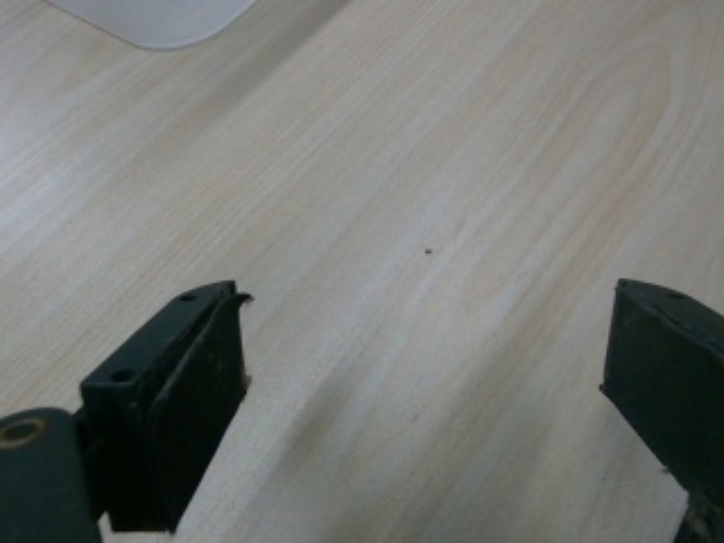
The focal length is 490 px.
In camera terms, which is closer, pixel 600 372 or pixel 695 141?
pixel 600 372

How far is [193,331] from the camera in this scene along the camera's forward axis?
0.080 meters

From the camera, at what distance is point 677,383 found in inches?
2.83

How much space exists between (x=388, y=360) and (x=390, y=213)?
0.151 ft

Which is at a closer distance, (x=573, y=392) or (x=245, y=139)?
(x=573, y=392)

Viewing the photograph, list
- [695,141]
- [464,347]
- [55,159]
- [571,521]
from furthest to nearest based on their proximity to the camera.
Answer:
1. [55,159]
2. [695,141]
3. [464,347]
4. [571,521]

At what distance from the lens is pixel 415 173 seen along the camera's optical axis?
0.155 metres

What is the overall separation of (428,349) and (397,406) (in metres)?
0.017

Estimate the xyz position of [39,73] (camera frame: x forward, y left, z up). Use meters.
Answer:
(0.201, 0.129, 0.080)

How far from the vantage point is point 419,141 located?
161 mm

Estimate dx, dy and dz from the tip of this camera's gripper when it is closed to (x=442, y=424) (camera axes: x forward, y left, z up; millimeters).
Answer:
(5, -3, -30)

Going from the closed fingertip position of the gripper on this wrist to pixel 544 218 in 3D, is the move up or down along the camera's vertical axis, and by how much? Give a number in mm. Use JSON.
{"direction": "up", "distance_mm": 22}

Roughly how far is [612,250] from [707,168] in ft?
0.144

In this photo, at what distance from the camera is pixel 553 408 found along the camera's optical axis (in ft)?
0.379

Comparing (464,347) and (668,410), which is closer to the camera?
(668,410)

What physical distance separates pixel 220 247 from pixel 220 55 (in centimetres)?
9.1

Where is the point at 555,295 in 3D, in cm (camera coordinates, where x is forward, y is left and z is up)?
(12.9, -5.2, -0.6)

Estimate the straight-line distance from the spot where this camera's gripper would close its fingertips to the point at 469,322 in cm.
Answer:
2.2

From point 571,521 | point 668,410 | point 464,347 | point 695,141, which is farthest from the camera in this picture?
point 695,141

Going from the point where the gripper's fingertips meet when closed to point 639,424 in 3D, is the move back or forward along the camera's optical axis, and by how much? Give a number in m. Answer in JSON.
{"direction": "back", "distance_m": 0.029}

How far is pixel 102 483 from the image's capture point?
6.6 centimetres

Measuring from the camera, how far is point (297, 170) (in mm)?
161

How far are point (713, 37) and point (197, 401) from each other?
205mm

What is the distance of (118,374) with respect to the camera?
6.7 cm

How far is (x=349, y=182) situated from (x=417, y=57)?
0.202ft

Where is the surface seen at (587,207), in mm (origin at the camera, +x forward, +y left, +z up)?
(141, -67, 19)

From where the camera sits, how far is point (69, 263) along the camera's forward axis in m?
0.154
